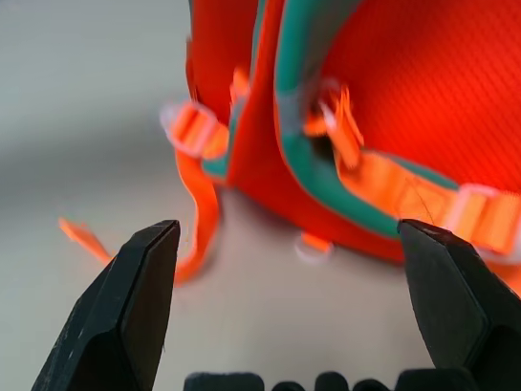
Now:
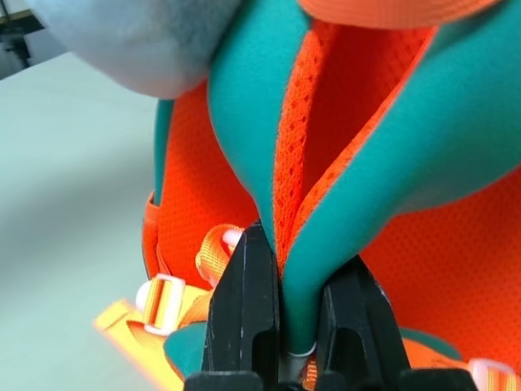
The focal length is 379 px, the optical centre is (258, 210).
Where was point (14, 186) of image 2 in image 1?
out of view
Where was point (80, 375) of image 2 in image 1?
[17, 323]
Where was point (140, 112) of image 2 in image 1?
[80, 48]
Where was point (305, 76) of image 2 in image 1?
out of view
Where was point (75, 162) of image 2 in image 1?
[8, 107]
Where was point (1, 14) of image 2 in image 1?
out of view
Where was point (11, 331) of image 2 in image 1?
out of view
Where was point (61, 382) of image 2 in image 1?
out of view
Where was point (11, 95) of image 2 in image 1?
out of view
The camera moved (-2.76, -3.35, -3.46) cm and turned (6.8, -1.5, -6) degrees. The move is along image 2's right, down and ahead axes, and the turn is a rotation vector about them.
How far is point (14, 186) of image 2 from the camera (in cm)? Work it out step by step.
In image 1: out of view, so can't triangulate
Estimated depth ~ 44.2 cm
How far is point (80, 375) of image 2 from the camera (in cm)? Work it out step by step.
In image 1: (17, 323)
Lens distortion: small
Without the rotation = (17, 323) rotated by (-6.8, 1.5, 6) degrees = (9, 345)
Parallax in x = 9 - 80 = -71 px
Pixels from centre = 9 - 258 = -249 px
Depth = (focal length * move right - pixels from centre * move ahead) / parallax = (379 * (-2.76) - (-249) * (-3.46)) / (-71) = (-1046.04 - 861.54) / (-71) = -1907.58 / (-71) = 26.9 cm
